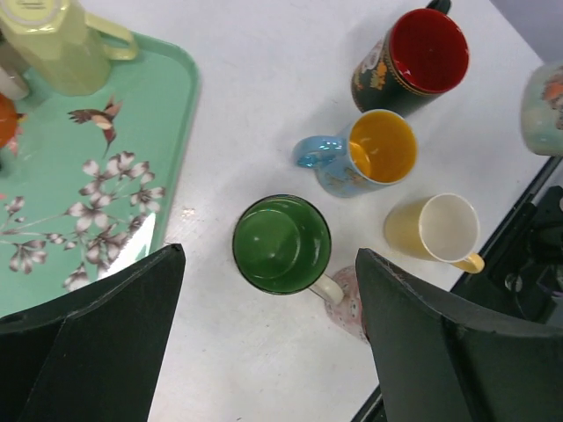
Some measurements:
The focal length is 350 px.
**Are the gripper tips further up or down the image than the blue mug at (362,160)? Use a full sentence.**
In the image, the gripper tips appear further down.

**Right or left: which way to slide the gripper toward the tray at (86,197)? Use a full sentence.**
Relative to the end effector, the tray at (86,197) falls on the left.

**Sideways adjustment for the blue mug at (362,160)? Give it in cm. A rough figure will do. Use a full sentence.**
The sideways correction needed to align the end effector with the blue mug at (362,160) is 12 cm right.

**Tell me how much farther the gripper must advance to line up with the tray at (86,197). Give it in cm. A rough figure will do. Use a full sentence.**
Projected onto the approach axis, the distance from the fingertips to the tray at (86,197) comes to 19 cm.

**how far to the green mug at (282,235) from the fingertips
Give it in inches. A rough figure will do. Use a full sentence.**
From the end effector fingertips to the green mug at (282,235) it is 12 in.

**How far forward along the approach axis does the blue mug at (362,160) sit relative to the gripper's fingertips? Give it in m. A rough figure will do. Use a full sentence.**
Measured along the approach axis, the fingertips are short of the blue mug at (362,160) by 0.28 m.

